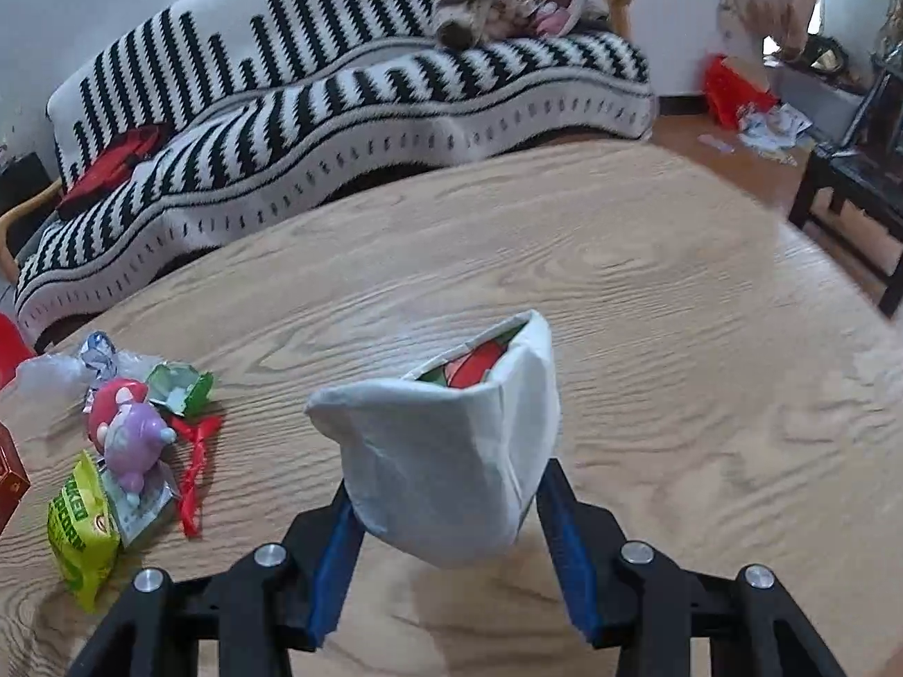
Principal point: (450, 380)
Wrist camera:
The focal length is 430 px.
Query: Roughly where is the red strip relative to the camera, in inches? Use x right, y down, z forward for the axes and give x, y, z.
Result: (-6.3, 2.4, 8.8)
Query: Along the camera axes (x right, y down, z forward), how far is the folded white paper wrapper from the camera in each direction? Give signed values in inches.
Result: (0.0, 0.7, 3.5)
